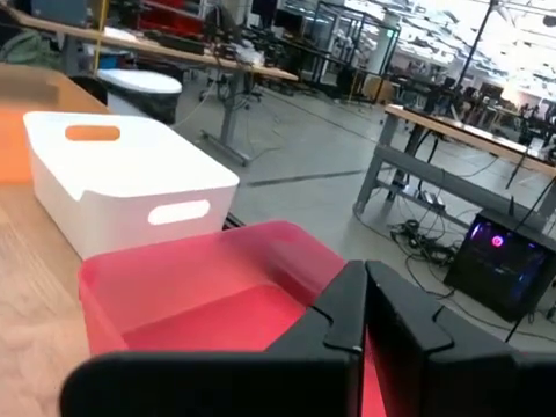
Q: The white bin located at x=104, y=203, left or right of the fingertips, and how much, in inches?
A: left by 7.0in
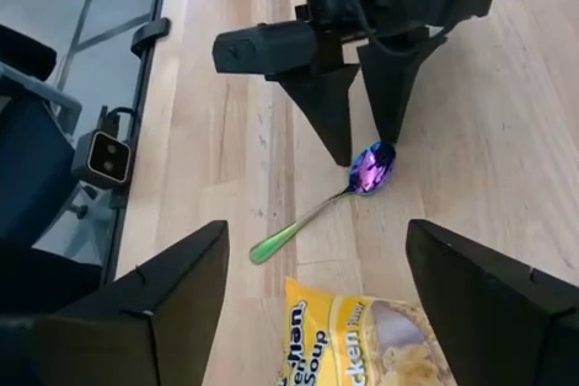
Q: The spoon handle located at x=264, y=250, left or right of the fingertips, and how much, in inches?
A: left by 0.8in
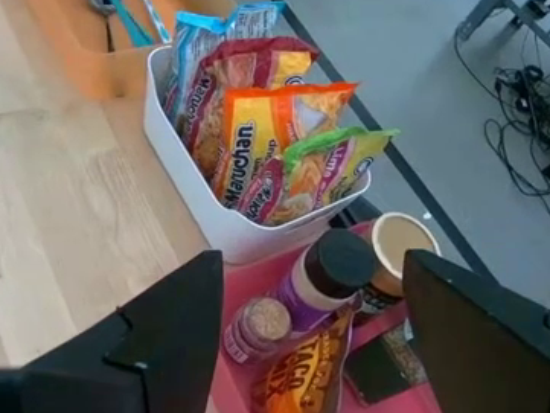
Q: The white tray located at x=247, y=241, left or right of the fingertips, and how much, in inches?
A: left by 1.0in
